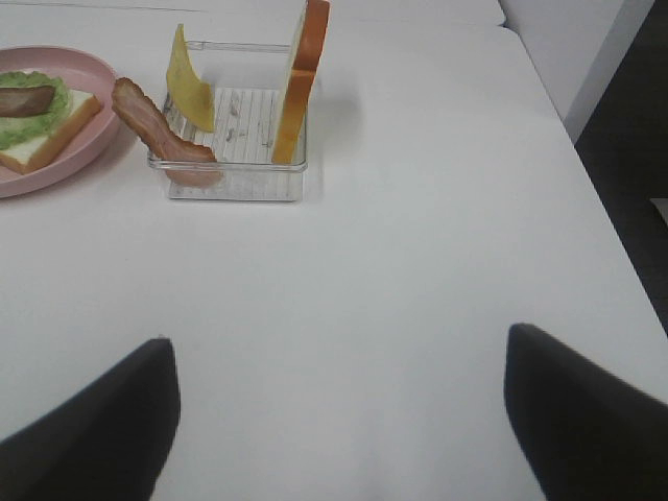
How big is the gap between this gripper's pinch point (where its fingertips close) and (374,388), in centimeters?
25.3

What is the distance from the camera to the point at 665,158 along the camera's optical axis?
1.58 meters

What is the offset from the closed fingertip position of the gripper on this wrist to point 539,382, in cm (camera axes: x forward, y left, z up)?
(-1.7, -4.0, 0.2)

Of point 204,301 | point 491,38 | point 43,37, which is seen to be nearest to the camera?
point 204,301

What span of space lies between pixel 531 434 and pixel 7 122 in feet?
1.71

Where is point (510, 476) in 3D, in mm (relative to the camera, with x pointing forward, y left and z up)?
(329, -110, -153)

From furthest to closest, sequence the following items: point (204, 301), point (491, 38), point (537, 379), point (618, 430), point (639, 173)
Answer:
point (639, 173) > point (491, 38) > point (204, 301) > point (537, 379) > point (618, 430)

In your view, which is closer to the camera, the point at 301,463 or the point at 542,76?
the point at 301,463

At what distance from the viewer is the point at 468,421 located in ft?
1.15

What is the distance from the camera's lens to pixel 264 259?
42.7 cm

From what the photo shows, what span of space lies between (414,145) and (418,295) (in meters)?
0.18

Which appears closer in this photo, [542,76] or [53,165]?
[53,165]

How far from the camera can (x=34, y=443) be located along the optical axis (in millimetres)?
77

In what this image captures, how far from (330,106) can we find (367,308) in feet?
0.83

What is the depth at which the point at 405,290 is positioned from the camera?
41.4 centimetres

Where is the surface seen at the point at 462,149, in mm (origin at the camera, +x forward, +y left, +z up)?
(530, -130, 83)

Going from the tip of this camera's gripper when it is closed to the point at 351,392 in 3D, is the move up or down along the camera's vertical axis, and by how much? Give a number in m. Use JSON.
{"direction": "down", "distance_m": 0.079}

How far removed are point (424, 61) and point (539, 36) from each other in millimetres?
140

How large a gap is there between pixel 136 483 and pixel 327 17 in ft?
1.27

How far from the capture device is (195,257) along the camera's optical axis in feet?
1.40

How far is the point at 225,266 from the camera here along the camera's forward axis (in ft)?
1.38

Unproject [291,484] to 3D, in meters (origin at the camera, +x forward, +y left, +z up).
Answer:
(0.319, 0.026, -0.153)

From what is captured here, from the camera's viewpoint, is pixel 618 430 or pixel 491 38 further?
pixel 491 38

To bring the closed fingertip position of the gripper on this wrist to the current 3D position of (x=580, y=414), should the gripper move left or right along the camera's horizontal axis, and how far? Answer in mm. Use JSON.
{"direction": "right", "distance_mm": 42}

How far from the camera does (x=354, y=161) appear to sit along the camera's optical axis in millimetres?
510

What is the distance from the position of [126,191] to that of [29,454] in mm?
425

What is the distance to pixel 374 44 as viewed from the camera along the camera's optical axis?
64.7 centimetres
